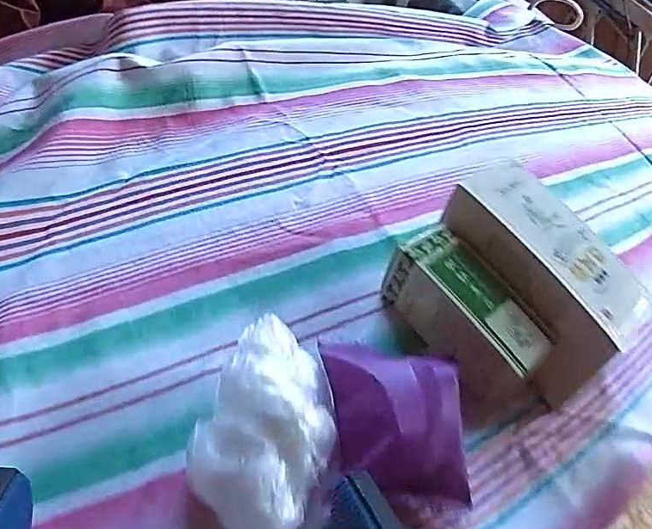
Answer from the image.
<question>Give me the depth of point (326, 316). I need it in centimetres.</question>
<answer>That's 21.9 centimetres.</answer>
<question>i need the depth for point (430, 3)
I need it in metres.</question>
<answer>Roughly 0.602 metres from the viewpoint.</answer>
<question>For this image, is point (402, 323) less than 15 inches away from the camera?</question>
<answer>yes</answer>
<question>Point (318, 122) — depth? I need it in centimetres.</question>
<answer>30.8 centimetres or so.</answer>
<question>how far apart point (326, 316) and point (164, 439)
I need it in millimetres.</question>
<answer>Best guess: 84 millimetres.</answer>
